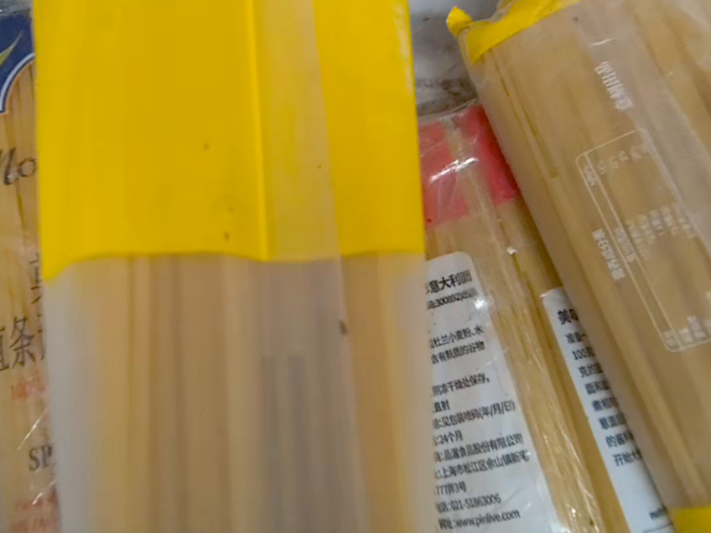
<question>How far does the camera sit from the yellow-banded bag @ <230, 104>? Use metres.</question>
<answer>About 0.07 m.</answer>
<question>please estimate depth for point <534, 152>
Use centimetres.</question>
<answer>18 cm from the camera.</answer>
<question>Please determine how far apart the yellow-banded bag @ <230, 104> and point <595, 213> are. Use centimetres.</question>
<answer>I get 13 cm.</answer>
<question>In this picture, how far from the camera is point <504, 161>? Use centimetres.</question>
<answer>Point <504, 161> sits about 19 cm away.</answer>
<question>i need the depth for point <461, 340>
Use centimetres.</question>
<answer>About 18 cm.</answer>
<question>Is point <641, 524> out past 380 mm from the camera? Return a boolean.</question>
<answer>false</answer>
